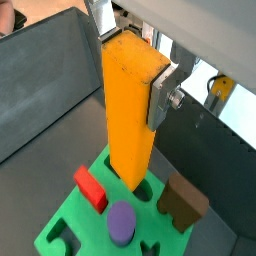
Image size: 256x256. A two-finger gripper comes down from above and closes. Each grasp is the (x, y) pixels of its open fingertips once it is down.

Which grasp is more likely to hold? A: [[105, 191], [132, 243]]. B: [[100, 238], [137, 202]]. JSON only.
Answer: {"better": "B", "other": "blocked"}

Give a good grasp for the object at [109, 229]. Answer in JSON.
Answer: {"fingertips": [[101, 226], [140, 222]]}

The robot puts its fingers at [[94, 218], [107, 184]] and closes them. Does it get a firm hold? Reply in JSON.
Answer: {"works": true}

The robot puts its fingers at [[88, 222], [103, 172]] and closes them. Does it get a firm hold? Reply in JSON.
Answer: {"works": true}

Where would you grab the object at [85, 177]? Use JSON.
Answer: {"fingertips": [[83, 203], [100, 179]]}

